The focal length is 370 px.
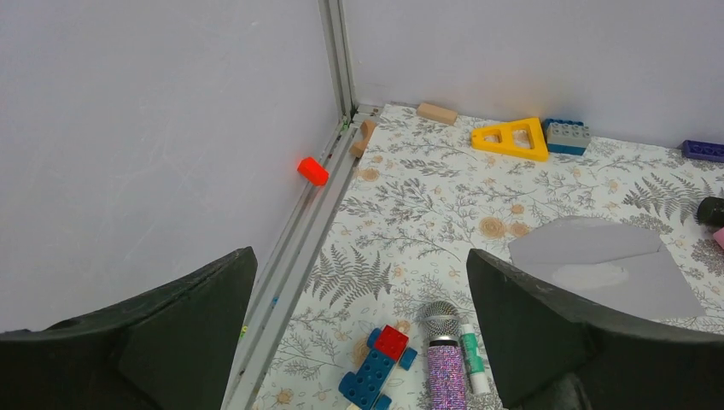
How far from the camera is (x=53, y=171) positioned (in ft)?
0.869

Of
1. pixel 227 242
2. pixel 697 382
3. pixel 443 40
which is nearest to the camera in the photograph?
pixel 697 382

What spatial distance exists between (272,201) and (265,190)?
3.3 centimetres

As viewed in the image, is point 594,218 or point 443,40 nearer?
point 594,218

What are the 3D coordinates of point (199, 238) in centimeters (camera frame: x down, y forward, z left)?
(3.6, 43.9, 19.7)

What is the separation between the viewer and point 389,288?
527mm

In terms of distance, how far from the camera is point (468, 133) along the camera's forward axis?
0.686 meters

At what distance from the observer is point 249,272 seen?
141 mm

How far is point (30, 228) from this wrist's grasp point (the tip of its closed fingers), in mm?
260

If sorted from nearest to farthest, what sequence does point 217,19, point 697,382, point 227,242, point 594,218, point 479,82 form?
1. point 697,382
2. point 217,19
3. point 227,242
4. point 594,218
5. point 479,82

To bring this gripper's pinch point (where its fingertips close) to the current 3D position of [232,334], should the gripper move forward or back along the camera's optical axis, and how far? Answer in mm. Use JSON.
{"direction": "back", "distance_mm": 26}

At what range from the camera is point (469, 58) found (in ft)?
2.041

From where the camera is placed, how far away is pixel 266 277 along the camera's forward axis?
0.580m

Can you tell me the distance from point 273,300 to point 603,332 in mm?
530

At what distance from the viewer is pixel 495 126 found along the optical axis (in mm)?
666

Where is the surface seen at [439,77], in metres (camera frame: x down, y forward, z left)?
(-0.242, 0.672, -0.139)

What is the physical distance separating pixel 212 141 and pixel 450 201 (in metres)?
0.371

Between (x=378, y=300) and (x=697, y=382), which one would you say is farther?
(x=378, y=300)

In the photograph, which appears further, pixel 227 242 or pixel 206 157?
pixel 227 242

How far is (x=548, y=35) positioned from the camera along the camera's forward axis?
551mm

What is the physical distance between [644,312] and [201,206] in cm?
57.7

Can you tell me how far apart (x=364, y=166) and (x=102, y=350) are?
0.610m

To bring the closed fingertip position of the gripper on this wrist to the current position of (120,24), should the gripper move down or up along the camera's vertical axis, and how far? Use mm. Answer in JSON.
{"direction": "up", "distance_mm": 164}

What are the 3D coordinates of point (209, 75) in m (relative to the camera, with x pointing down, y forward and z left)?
(-0.143, 0.391, 0.165)

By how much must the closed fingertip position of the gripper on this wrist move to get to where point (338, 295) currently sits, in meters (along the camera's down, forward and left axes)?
(0.106, 0.378, 0.034)

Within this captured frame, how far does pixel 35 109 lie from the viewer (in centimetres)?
24.5

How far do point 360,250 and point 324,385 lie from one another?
0.196 m
